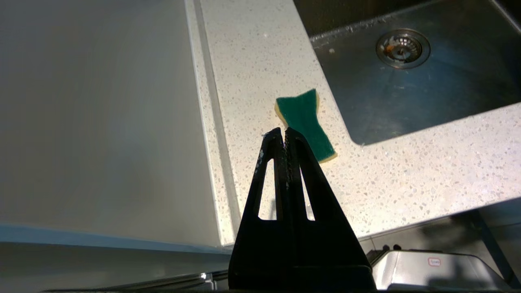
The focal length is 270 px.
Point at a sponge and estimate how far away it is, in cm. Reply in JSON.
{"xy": [295, 108], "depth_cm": 33.8}
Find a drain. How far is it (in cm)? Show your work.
Position in the image: (402, 45)
Edges: (376, 48), (430, 48)
Apparent span = 430 - 376 = 54 px
Actual span ≈ 9.8 cm
Distance = focal length * actual span / apparent span = 270 * 9.8 / 54 = 49.0 cm
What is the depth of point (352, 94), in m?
0.453
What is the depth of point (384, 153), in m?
0.312
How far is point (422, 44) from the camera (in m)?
0.481
